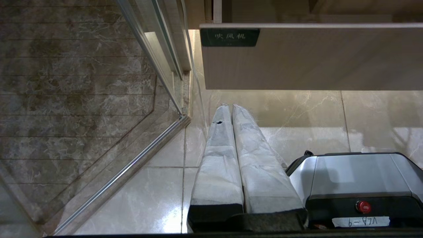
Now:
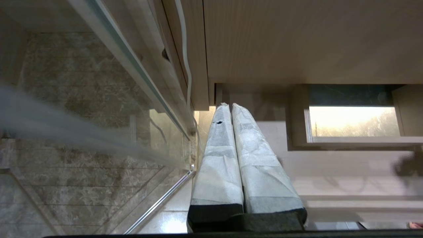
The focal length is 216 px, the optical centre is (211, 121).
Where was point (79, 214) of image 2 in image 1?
[42, 170]
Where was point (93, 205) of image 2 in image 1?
[60, 159]
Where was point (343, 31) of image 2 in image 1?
out of view
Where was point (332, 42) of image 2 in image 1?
out of view
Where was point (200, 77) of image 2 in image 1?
out of view
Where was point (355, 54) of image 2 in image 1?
out of view
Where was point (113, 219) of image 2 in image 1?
[86, 176]
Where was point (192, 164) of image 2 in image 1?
[185, 108]
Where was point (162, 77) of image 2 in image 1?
out of view
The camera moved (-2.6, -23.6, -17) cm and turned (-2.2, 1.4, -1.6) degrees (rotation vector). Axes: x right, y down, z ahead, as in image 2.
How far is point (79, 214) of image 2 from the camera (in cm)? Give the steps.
Same point in image 1: (42, 170)
Lens distortion: small
With the camera's turn undone = (42, 170) rotated by (2.2, -1.4, 1.6) degrees = (33, 157)
Disparity in y = 157 − 214 = -57 px
Pixels from centre = 157 − 121 = 36 px
Depth = (focal length × move down − pixels from centre × move ahead) / disparity = (216 × (-23.6) − 36 × (-17)) / (-57) = (-5097.6 − (-612)) / (-57) = -4485.6 / (-57) = 78.7 cm
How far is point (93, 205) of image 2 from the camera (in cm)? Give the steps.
Same point in image 1: (60, 159)
Lens distortion: small
With the camera's turn undone = (60, 159) rotated by (2.2, -1.4, 1.6) degrees = (52, 147)
Disparity in y = 147 − 205 = -58 px
Pixels from centre = 147 − 121 = 26 px
Depth = (focal length × move down − pixels from centre × move ahead) / disparity = (216 × (-23.6) − 26 × (-17)) / (-58) = (-5097.6 − (-442)) / (-58) = -4655.6 / (-58) = 80.3 cm
